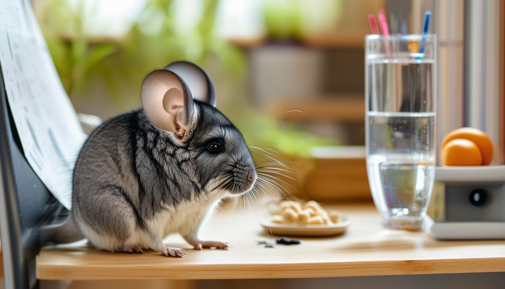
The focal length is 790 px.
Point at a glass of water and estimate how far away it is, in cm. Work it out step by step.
Location: (400, 125)
Endpoints: (400, 36), (401, 228)
Apparent span = sqrt((401 - 400)^2 + (228 - 36)^2) = 192 px
True span ≈ 21.7 cm
Depth = focal length * true span / apparent span = 790 * 21.7 / 192 = 89.3 cm
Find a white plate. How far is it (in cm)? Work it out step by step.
Location: (306, 229)
Endpoints: (263, 228), (346, 228)
Apparent span = 346 - 263 = 83 px
True span ≈ 9.2 cm
Depth = focal length * true span / apparent span = 790 * 9.2 / 83 = 87.6 cm
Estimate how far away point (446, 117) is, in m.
1.001
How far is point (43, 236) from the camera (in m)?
0.813
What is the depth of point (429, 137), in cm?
88.7
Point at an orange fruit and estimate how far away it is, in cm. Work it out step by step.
Location: (474, 138)
Endpoints: (451, 131), (493, 150)
Apparent span = sqrt((493 - 451)^2 + (150 - 131)^2) = 46 px
True span ≈ 5.2 cm
Depth = focal length * true span / apparent span = 790 * 5.2 / 46 = 89.3 cm
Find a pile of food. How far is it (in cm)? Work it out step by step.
Location: (304, 213)
Endpoints: (273, 215), (338, 217)
Apparent span = sqrt((338 - 273)^2 + (217 - 215)^2) = 65 px
True span ≈ 7.5 cm
Depth = focal length * true span / apparent span = 790 * 7.5 / 65 = 91.2 cm
